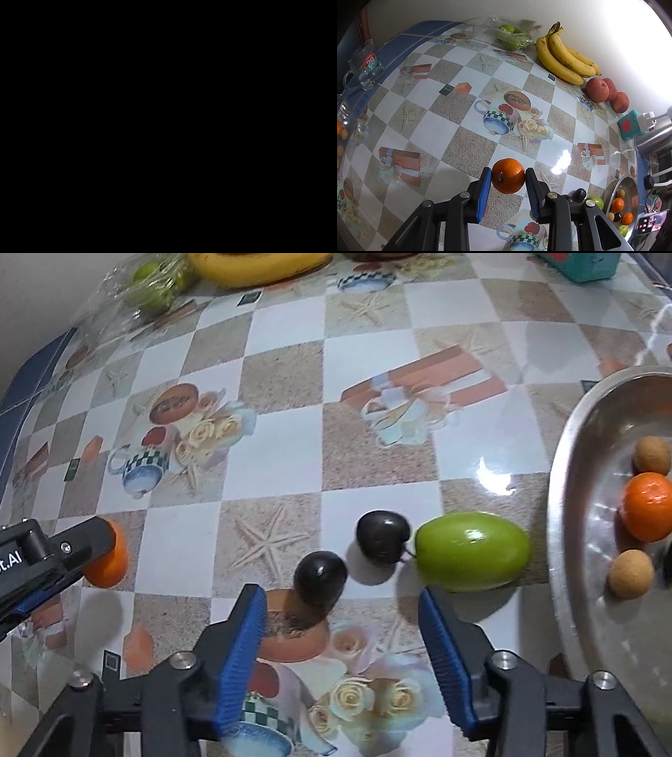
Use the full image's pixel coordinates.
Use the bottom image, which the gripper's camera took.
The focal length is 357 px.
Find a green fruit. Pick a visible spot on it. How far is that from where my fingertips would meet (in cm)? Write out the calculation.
Where the fingertips would meet: at (341, 599), depth ≈ 12.9 cm
Green fruit: at (472, 551), depth ≈ 14.2 cm
Forward = object depth - fingertip depth = 14.2 - 12.9 = 1.3 cm
Right of the fingertips ≈ 5.5 cm
Down from the fingertips ≈ -1.6 cm
Total distance = √(forward² + right² + down²) = √(1.3² + 5.5² + (-1.6)²) = 5.9 cm
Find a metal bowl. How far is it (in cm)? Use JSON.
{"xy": [603, 428], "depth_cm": 15.8}
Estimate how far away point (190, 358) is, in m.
0.284
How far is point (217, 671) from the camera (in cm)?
7.2
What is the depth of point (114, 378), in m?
0.313
